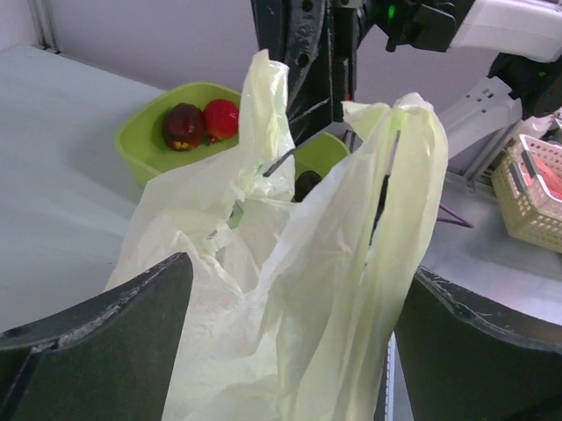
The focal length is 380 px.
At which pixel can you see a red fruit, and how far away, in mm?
(220, 118), 698 mm

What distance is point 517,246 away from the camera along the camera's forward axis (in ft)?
2.410

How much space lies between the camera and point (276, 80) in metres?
0.202

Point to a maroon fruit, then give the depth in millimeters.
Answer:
(183,125), 660 millimeters

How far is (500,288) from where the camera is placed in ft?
2.130

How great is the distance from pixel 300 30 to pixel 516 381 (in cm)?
23.9

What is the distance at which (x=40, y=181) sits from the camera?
59.3 centimetres

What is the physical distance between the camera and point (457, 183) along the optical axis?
0.834 meters

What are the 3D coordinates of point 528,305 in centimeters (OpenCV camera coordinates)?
(42.7, 16.5, 63.7)

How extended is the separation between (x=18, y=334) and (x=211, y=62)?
0.846 metres

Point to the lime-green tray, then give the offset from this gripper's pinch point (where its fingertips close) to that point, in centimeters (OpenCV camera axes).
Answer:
(143,145), offset (-23.8, -13.2, 50.4)

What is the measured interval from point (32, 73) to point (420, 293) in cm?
90.7

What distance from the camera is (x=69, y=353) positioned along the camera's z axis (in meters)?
0.067

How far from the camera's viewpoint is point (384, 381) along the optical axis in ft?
1.614

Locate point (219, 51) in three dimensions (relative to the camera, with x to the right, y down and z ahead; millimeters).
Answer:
(-131, -343, 814)

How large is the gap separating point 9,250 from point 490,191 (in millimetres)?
906

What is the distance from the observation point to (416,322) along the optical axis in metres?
0.107

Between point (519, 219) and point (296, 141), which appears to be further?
point (519, 219)

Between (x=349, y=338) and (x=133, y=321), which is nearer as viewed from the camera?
(x=133, y=321)

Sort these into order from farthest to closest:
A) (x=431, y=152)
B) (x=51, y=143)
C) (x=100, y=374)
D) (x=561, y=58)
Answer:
(x=51, y=143) → (x=561, y=58) → (x=431, y=152) → (x=100, y=374)
